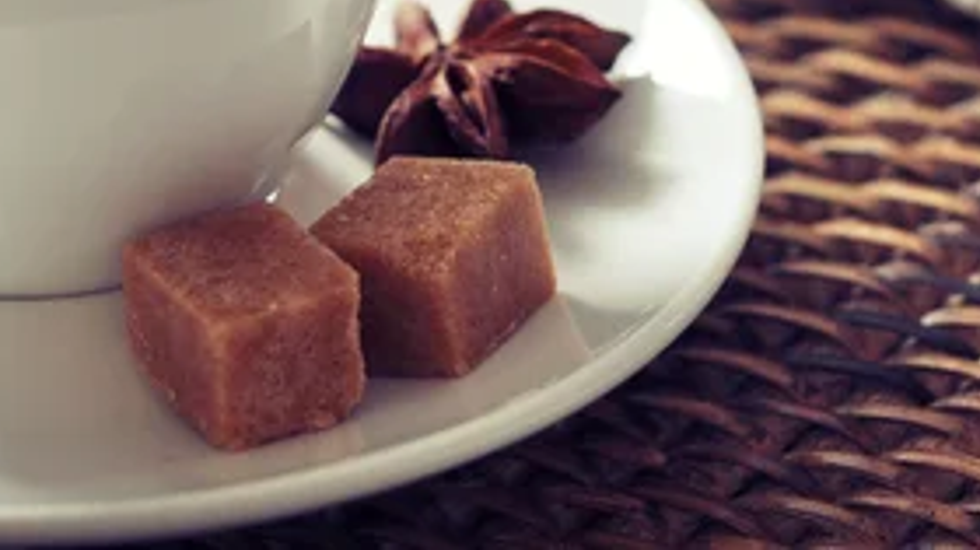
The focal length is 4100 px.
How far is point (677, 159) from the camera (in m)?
0.34
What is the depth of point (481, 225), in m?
0.32
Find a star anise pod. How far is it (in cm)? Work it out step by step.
Location: (481, 82)
Edges: (334, 99), (614, 64)
Size in pixels = √((614 − 334)² + (99 − 64)²) = 282 px
Actual size ≈ 2.4 cm
Distance = focal length × actual size ÷ size in pixels = 4100 × 2.4 ÷ 282 = 34.9 cm
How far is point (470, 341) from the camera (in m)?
0.32
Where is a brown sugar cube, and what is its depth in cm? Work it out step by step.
Location: (246, 324)
Edges: (145, 236), (344, 418)
Size in pixels = √((344 − 145)² + (418 − 236)²) = 270 px
Actual size ≈ 2.0 cm
Distance = focal length × actual size ÷ size in pixels = 4100 × 2.0 ÷ 270 = 30.4 cm
